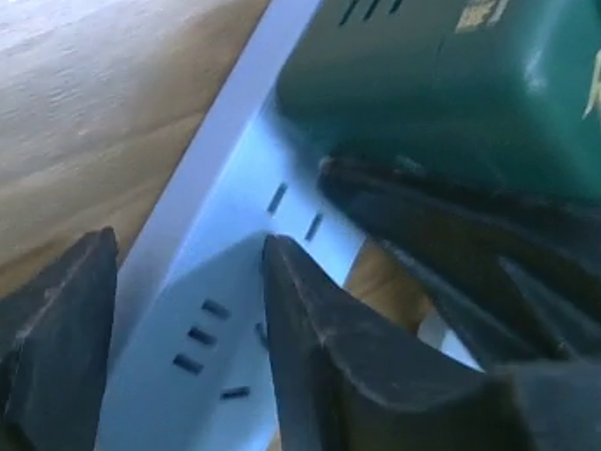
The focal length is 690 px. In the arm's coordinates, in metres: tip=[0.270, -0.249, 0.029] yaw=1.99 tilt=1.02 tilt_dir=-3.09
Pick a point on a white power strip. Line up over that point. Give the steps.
White power strip: pixel (189, 411)
Going straight down, the gripper lands at: (189, 247)
Offset right in the image ≈ -0.002 m
Offset up in the image ≈ -0.034 m
Image right, in the arm's axes = (cos(yaw), sin(yaw)) = (cos(1.99), sin(1.99)) = (-0.407, 0.913)
Image up, in the arm's axes = (-sin(yaw), cos(yaw)) = (-0.913, -0.407)
Move = offset right × image right + offset up × image up = -0.002 × (-0.407, 0.913) + (-0.034) × (-0.913, -0.407) = (0.032, 0.012) m
Goal = tip + move = (0.270, -0.249) + (0.032, 0.012) = (0.302, -0.237) m
Length of the move = √(0.032² + 0.012²) = 0.034 m
Already lined up (within 0.02 m)? 0.034 ≥ 0.02, so no
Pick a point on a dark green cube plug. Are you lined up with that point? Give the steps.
Dark green cube plug: pixel (519, 39)
Going straight down, the gripper lands at: (189, 247)
Offset right in the image ≈ 0.015 m
Offset up in the image ≈ 0.033 m
Image right, in the arm's axes = (cos(yaw), sin(yaw)) = (cos(1.99), sin(1.99)) = (-0.407, 0.913)
Image up, in the arm's axes = (-sin(yaw), cos(yaw)) = (-0.913, -0.407)
Move = offset right × image right + offset up × image up = 0.015 × (-0.407, 0.913) + 0.033 × (-0.913, -0.407) = (-0.036, 0.000) m
Goal = tip + move = (0.270, -0.249) + (-0.036, 0.000) = (0.234, -0.249) m
Length of the move = √((-0.036)² + 0.000²) = 0.036 m
Lined up (within 0.02 m)? 0.036 ≥ 0.02, so no
